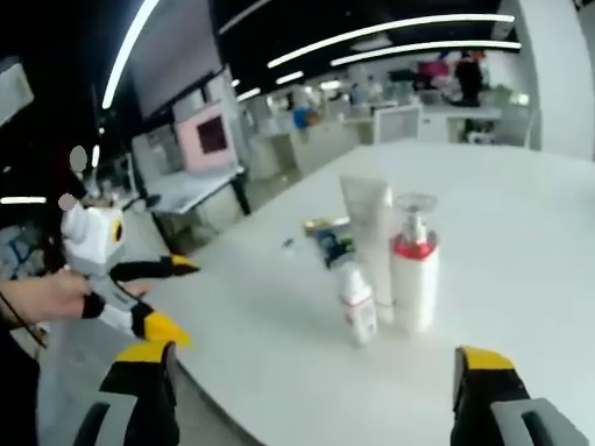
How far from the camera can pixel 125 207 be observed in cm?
118.4

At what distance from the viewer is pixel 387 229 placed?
0.722 feet

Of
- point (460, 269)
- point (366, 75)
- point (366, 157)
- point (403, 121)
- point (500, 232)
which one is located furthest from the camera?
point (366, 75)

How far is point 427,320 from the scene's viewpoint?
244 mm

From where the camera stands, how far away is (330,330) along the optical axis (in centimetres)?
30.0

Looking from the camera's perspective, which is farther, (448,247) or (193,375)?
(448,247)

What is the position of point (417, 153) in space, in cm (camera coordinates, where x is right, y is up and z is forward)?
(47.3, 28.5, 87.8)

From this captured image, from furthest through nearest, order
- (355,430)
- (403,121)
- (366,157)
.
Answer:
(403,121)
(366,157)
(355,430)

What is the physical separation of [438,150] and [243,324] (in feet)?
3.082

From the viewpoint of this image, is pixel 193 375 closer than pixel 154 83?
Yes

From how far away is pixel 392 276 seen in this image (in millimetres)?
235

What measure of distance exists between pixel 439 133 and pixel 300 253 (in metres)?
2.179

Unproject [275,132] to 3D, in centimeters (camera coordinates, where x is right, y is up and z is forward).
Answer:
(-32.6, 129.3, 335.1)

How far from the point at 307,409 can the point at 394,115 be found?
187.0cm

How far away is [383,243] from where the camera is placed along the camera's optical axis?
228 mm

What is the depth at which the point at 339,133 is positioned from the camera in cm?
264.1

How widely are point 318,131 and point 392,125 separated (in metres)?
1.248

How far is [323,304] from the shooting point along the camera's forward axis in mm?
345

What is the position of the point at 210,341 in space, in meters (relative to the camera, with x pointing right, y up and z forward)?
(-0.138, -0.181, 0.334)

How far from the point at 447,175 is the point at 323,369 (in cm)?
64.0

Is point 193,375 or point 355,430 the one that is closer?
point 355,430

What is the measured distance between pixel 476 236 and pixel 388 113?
152.5 cm

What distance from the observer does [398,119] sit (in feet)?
5.398
